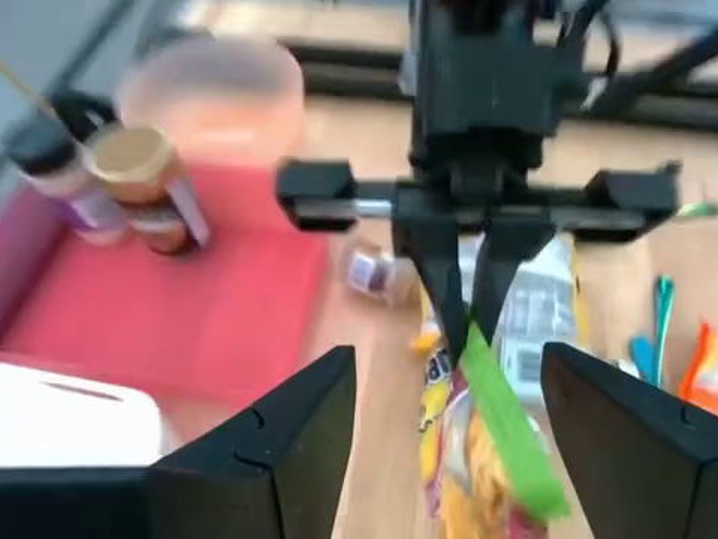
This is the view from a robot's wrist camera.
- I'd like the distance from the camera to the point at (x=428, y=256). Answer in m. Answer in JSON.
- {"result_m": 0.217}
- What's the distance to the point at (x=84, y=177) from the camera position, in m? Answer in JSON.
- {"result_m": 0.402}
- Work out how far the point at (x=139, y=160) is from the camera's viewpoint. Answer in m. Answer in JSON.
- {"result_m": 0.361}
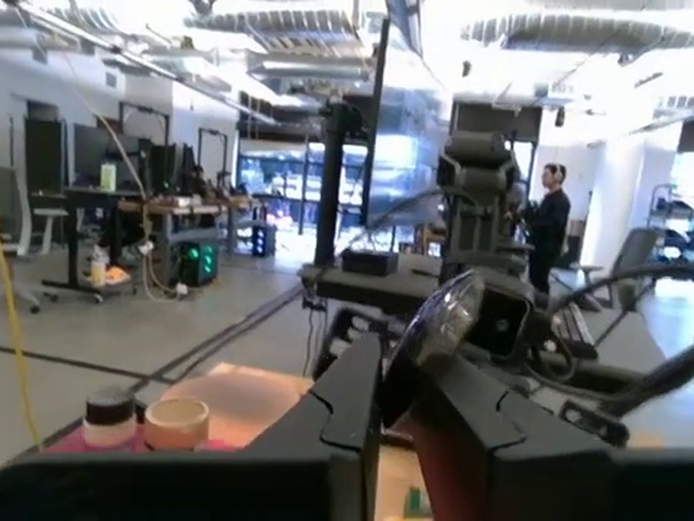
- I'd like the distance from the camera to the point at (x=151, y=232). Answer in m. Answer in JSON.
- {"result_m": 4.494}
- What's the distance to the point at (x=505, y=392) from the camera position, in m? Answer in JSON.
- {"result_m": 0.073}
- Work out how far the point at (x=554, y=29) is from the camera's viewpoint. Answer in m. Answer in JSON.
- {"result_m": 3.874}
